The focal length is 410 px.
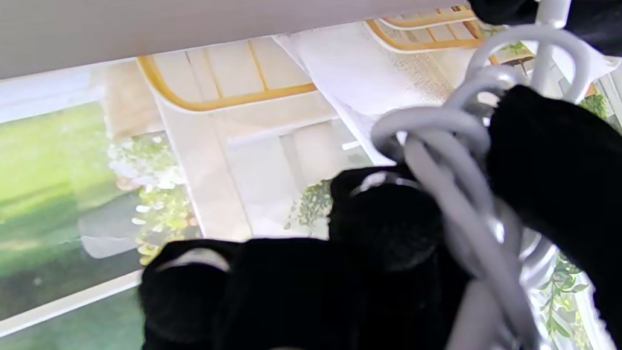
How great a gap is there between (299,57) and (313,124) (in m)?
0.085

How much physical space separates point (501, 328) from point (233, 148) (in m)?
0.405

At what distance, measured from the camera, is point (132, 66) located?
1.446 feet

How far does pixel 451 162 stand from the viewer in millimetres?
83

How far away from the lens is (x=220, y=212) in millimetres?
435

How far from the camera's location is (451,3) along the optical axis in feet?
1.880

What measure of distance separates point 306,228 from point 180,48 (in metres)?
0.235

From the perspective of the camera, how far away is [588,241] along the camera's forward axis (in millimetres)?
62

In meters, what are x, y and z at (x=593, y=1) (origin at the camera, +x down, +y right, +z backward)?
(-0.048, 0.078, -0.105)

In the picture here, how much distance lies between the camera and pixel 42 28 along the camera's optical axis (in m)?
0.329

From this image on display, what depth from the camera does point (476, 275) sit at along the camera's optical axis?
7.6cm

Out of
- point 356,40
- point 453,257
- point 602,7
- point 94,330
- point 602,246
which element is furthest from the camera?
point 356,40

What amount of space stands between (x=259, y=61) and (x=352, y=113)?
12.8 centimetres

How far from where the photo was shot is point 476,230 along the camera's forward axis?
0.077 m

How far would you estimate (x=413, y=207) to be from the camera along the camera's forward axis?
7.6 centimetres

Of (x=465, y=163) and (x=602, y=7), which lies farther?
(x=602, y=7)

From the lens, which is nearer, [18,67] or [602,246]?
[602,246]

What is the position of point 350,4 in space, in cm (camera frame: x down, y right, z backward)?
(-19.4, 4.6, -46.0)

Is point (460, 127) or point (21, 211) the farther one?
point (21, 211)

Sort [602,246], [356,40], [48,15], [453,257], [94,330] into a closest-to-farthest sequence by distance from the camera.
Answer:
[602,246], [453,257], [48,15], [94,330], [356,40]

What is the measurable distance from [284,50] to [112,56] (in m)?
0.184

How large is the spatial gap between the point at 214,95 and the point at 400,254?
0.417m

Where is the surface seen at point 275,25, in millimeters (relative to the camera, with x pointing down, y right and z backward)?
(-165, -37, -456)
